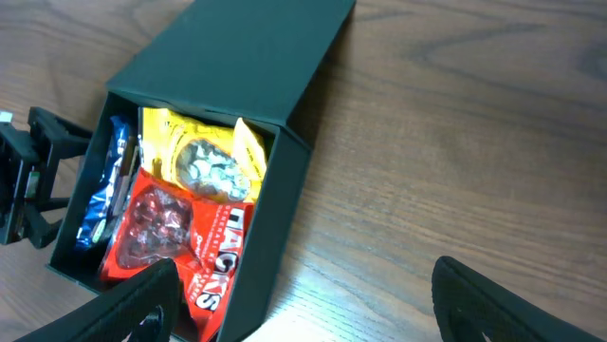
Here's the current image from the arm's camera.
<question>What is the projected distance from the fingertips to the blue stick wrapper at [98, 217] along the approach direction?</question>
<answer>17.8 cm</answer>
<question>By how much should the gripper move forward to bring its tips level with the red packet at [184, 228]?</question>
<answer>15.1 cm</answer>
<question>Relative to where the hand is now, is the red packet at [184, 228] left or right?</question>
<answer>left</answer>
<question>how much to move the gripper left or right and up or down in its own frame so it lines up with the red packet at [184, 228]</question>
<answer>left by 10.3 cm and down by 8.7 cm</answer>
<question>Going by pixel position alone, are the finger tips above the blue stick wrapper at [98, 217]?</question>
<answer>no</answer>
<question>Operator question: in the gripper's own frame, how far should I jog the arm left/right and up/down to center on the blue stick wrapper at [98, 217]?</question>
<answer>left by 19.9 cm and down by 9.4 cm</answer>
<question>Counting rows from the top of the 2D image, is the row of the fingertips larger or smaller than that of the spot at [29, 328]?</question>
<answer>smaller</answer>
